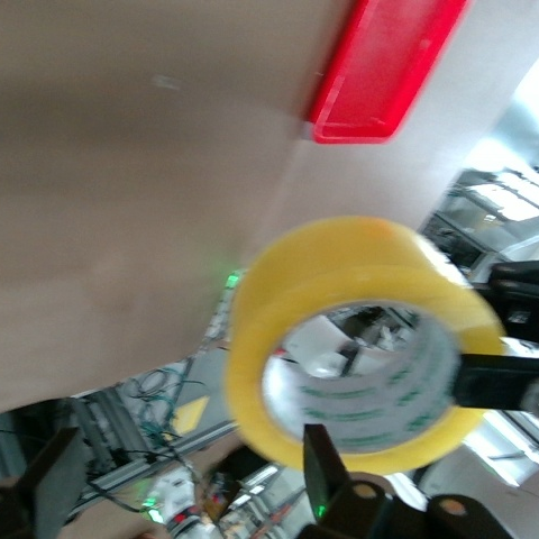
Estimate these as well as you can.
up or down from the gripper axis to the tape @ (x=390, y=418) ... Down.
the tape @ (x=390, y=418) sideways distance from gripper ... Right 0.117 metres.
